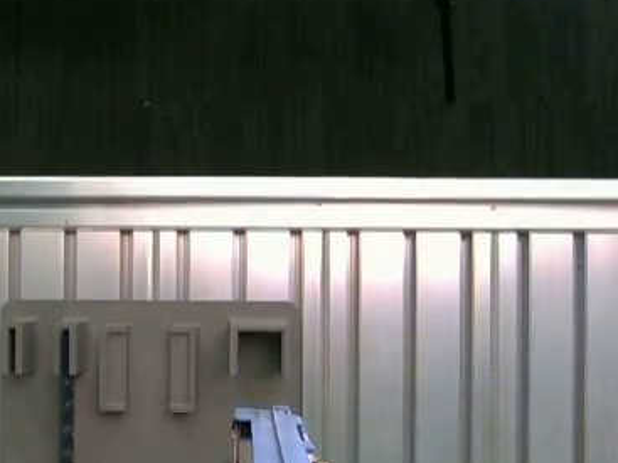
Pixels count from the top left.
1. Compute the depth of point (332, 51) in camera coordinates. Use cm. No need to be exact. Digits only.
134
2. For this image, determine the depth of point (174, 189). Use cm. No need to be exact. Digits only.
46
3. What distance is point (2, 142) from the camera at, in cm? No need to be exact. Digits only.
126
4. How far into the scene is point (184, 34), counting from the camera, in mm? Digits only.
1314
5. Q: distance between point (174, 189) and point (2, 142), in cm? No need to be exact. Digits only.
95
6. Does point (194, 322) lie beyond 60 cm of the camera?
No.
